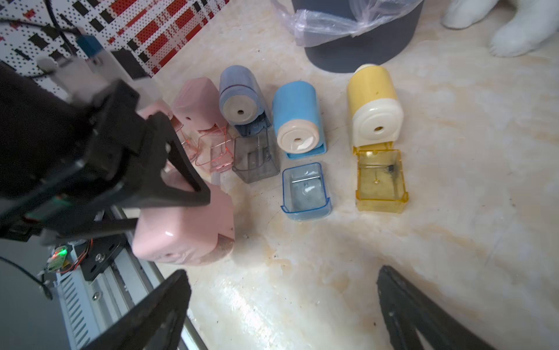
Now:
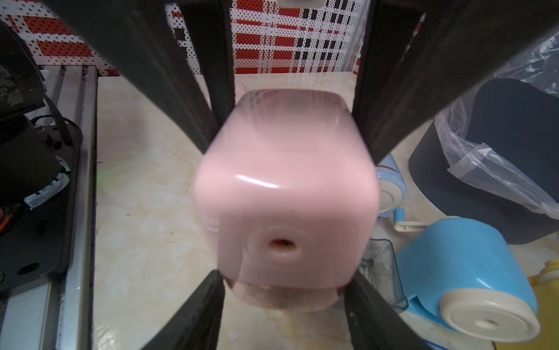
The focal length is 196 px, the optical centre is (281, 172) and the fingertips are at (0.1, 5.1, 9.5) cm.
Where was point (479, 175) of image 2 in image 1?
[310, 36]
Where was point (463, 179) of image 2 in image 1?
[308, 44]
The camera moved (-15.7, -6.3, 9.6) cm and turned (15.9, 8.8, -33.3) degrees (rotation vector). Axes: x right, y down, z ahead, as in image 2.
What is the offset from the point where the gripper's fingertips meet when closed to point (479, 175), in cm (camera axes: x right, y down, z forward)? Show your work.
Same point in image 1: (310, 36)
Lens distortion: small
Corrected for the turn = (310, 36) rotated by (-15.9, -8.8, 33.3) degrees = (325, 129)
Disparity in x = 325 − 479 = -154 px
Pixels from centre = 325 − 281 = 44 px
Depth = (focal length × move right − pixels from centre × move ahead) ÷ disparity = (196 × (-15.7) − 44 × 9.6) ÷ (-154) = (-3077.2 − 422.4) ÷ (-154) = -3499.6 ÷ (-154) = 22.7 cm
Right of the camera = (x − centre x) × depth ÷ focal length = (479 − 281) × 22.7 ÷ 196 = 22.9 cm
Down from the camera = (y − centre y) × depth ÷ focal length = (175 − 172) × 22.7 ÷ 196 = 0.3 cm
From the fingertips = (right, down, depth) − fingertips = (22.9, 0.3, 22.7) − (0.1, 5.1, 9.5) = (22.8, -4.8, 13.2) cm
If I closed now, would that point be between the fingertips? no
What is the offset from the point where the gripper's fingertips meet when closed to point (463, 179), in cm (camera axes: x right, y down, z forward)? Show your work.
Same point in image 1: (308, 44)
Lens distortion: small
Corrected for the turn = (308, 44) rotated by (-15.9, -8.8, 33.3) degrees = (320, 133)
Disparity in x = 320 − 463 = -143 px
Pixels from centre = 320 − 281 = 39 px
Depth = (focal length × move right − pixels from centre × move ahead) ÷ disparity = (196 × (-15.7) − 39 × 9.6) ÷ (-143) = (-3077.2 − 374.4) ÷ (-143) = -3451.6 ÷ (-143) = 24.1 cm
Right of the camera = (x − centre x) × depth ÷ focal length = (463 − 281) × 24.1 ÷ 196 = 22.4 cm
Down from the camera = (y − centre y) × depth ÷ focal length = (179 − 172) × 24.1 ÷ 196 = 0.9 cm
From the fingertips = (right, down, depth) − fingertips = (22.4, 0.9, 24.1) − (0.1, 5.1, 9.5) = (22.3, -4.2, 14.6) cm
If I closed now, would that point be between the fingertips? no
